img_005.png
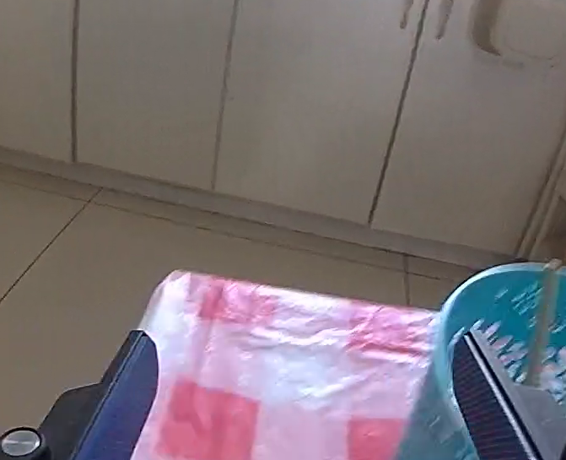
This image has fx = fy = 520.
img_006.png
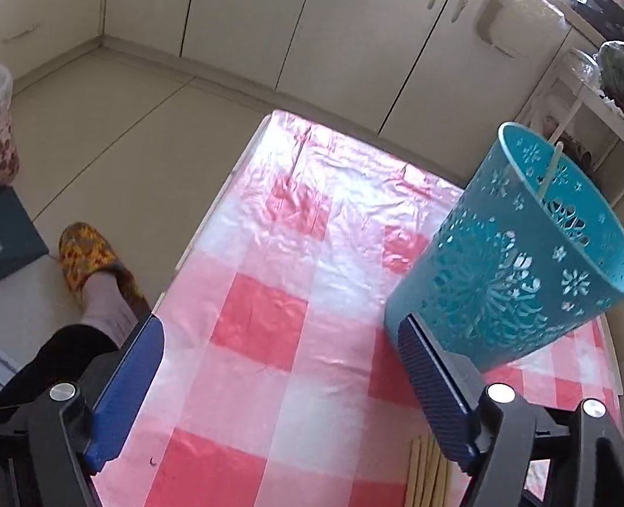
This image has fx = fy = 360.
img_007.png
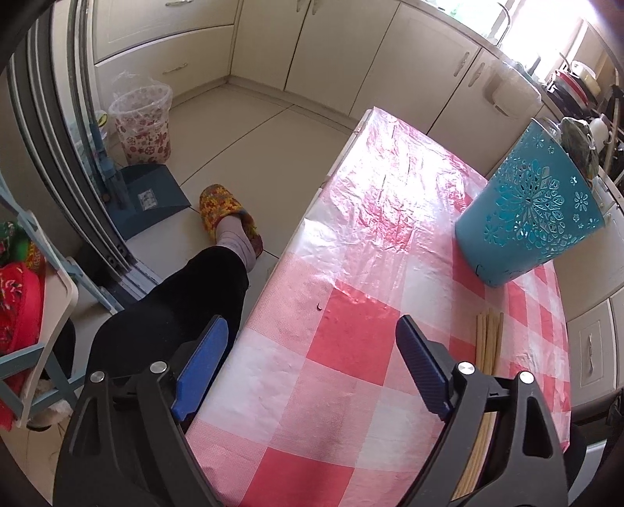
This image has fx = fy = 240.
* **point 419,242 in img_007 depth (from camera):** 20.5 cm
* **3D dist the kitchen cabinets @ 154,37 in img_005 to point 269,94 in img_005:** 27.5 cm
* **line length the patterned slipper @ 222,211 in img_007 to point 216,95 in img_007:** 91.2 cm
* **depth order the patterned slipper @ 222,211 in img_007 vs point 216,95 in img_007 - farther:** Point 216,95 in img_007
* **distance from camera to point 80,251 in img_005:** 106.1 cm
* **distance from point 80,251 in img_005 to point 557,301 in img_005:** 102.3 cm
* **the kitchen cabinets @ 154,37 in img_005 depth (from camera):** 101.7 cm
